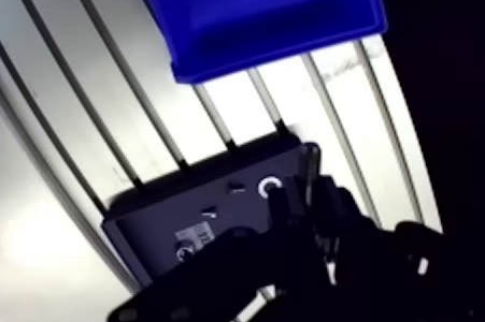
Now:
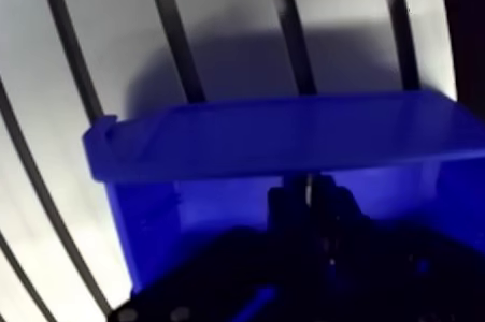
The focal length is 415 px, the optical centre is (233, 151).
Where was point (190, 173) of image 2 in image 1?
out of view
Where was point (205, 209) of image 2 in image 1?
[206, 14]
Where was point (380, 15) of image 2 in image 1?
out of view
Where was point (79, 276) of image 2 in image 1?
[132, 92]
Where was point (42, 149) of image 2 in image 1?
[103, 4]
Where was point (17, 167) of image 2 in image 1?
[87, 22]
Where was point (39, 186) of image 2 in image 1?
[101, 32]
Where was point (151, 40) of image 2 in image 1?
out of view
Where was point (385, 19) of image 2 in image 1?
out of view
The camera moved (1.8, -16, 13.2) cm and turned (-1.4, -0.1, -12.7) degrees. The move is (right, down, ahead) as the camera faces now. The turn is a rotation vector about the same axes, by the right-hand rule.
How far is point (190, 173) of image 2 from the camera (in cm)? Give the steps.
In image 1: out of view, so can't triangulate
Estimated depth: about 12.4 cm
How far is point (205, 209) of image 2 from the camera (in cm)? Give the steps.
In image 1: (206, 14)
Lens distortion: too large to triangulate
Estimated depth: about 21.0 cm
